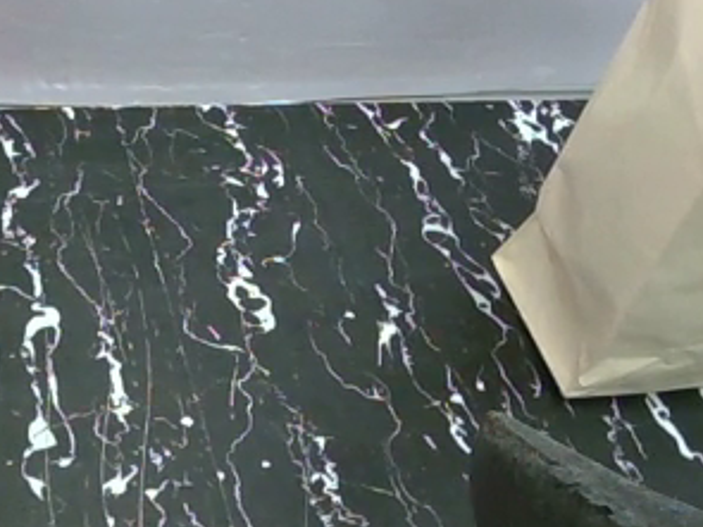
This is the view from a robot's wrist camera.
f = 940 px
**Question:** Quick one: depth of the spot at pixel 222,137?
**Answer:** I'd say 66.2 centimetres.

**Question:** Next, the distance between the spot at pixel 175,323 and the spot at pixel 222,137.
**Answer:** Roughly 17.2 centimetres in a straight line.

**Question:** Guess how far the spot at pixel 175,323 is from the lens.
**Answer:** Around 54.2 centimetres.

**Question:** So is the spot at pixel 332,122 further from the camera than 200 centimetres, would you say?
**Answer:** no

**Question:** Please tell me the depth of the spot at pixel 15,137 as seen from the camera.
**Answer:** Roughly 59.7 centimetres.

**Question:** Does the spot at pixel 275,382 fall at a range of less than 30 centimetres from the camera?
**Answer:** no

